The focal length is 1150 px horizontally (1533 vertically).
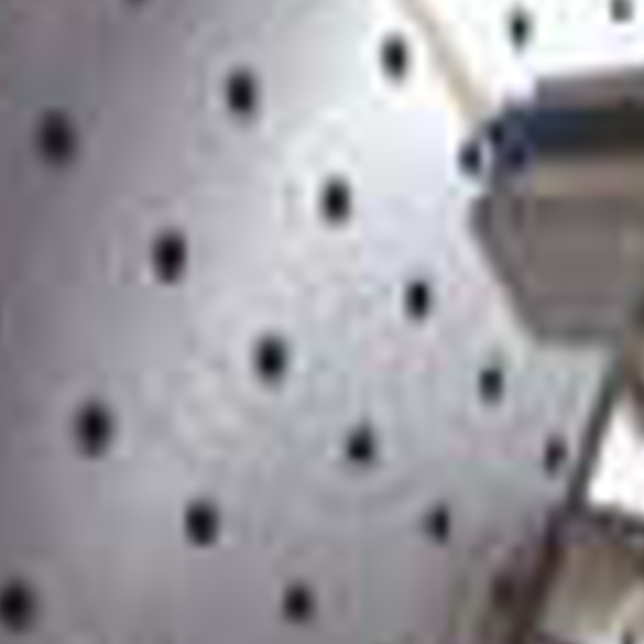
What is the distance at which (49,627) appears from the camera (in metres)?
0.177

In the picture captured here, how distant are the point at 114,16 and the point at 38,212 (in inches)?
1.05

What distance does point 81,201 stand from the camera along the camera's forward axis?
17.6cm

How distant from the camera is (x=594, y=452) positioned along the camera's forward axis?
0.830 ft

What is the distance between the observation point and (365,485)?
215 millimetres

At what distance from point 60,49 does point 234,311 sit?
45 mm

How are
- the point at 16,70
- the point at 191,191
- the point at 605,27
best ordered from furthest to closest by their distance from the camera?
the point at 605,27 → the point at 191,191 → the point at 16,70

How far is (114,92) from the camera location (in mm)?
178

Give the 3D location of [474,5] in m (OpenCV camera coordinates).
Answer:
(0.031, -0.047, 0.224)

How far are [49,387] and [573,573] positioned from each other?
0.414 ft

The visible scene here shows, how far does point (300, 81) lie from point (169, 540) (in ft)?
0.209

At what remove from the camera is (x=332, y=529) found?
21.1 centimetres

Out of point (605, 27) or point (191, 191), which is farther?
point (605, 27)

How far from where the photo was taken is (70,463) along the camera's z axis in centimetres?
17.7

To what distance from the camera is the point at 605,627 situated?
0.841 ft

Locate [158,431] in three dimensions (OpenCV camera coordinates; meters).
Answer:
(-0.027, 0.014, 0.187)

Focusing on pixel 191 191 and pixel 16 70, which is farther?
pixel 191 191

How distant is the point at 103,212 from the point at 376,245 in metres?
0.056

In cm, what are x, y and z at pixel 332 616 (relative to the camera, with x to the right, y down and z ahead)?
(0.2, 4.1, 21.2)

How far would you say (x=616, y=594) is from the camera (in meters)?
0.258

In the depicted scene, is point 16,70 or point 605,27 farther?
point 605,27

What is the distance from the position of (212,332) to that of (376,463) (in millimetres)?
42

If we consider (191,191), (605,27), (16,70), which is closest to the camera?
(16,70)
